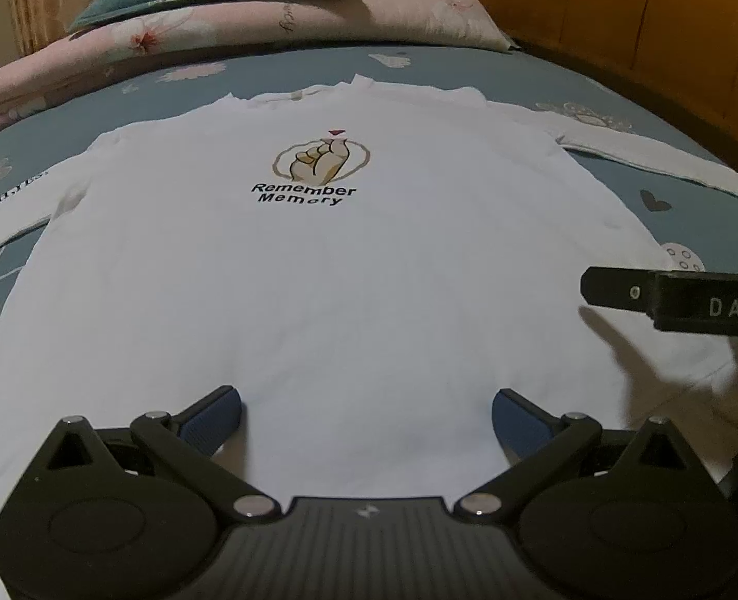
In terms of distance to the camera, which is greater: point (516, 257) or point (410, 454)?
(A) point (516, 257)
(B) point (410, 454)
Answer:
(A)
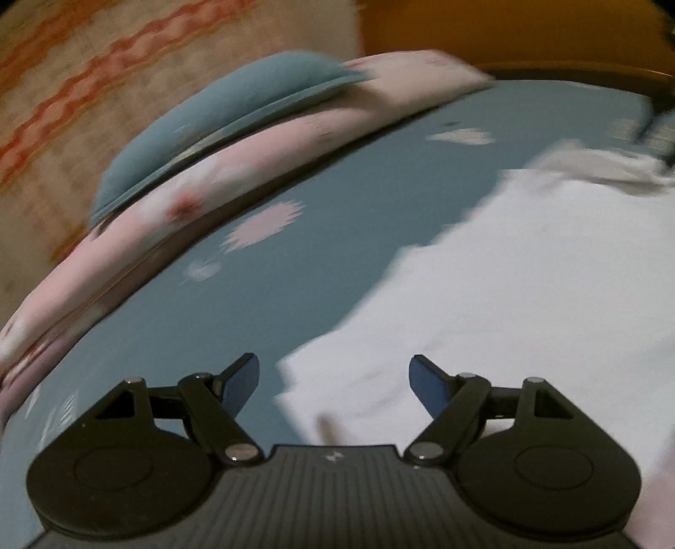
In terms of distance to the camera, which is greater: point (476, 223) or point (532, 486)?
(A) point (532, 486)
(B) point (476, 223)
Answer:
(B)
